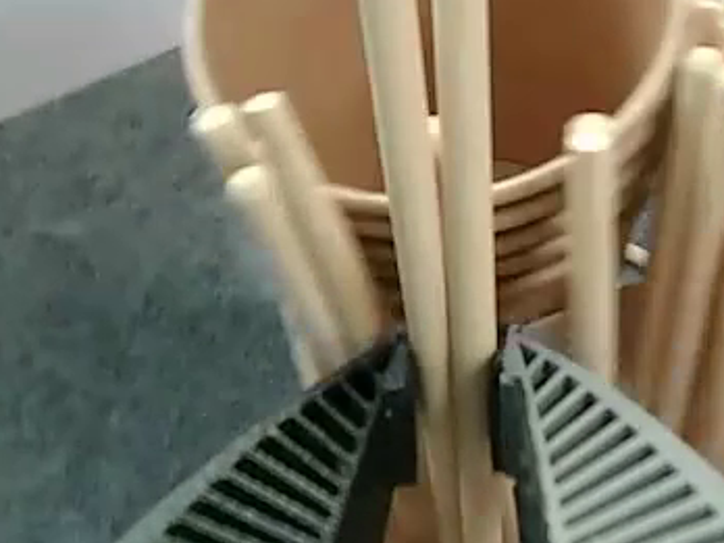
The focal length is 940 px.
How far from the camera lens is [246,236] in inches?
14.08

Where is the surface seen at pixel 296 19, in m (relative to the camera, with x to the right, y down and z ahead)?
(-0.012, -0.044, 0.166)

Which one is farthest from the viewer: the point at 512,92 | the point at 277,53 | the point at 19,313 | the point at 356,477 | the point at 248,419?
the point at 19,313

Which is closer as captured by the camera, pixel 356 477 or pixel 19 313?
pixel 356 477

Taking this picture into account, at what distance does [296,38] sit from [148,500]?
187 mm

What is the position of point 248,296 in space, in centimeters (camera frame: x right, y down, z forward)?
(-4.0, 0.9, 34.1)

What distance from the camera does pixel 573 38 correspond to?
0.577ft

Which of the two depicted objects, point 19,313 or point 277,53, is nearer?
point 277,53

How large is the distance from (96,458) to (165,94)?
16.2cm

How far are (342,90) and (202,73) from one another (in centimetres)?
4.8

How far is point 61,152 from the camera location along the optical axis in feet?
1.319

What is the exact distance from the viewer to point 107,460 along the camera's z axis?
0.318 meters

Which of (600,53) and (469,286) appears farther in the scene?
(600,53)

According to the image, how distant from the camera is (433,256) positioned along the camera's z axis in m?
0.121

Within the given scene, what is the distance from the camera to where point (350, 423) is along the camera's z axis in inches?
4.48

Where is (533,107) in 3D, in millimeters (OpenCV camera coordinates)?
(37, -35, 197)

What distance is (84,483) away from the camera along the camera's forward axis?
0.315m

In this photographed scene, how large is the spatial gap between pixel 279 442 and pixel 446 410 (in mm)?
33

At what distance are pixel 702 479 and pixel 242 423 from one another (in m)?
0.233

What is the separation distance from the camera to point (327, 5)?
16.9cm

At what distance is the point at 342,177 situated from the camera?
0.191 m

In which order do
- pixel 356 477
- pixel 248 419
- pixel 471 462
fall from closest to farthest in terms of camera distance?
pixel 356 477, pixel 471 462, pixel 248 419

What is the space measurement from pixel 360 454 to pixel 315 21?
0.296 ft
